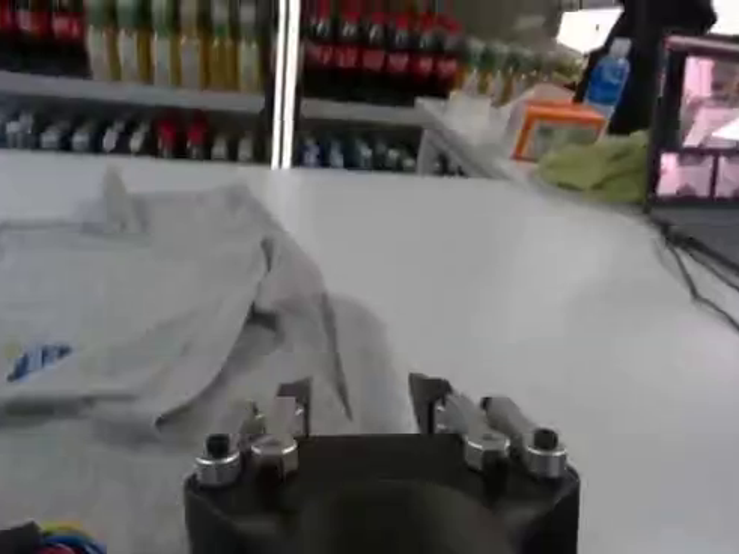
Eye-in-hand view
depth reading for the shirt at (92, 303): 36.3 centimeters
depth reading for point (307, 283): 43.0 centimeters
point (560, 274) vs point (116, 142) closest: point (560, 274)
point (578, 54) distance from lens: 152.2 centimeters
estimated depth of point (82, 182): 54.3 centimeters
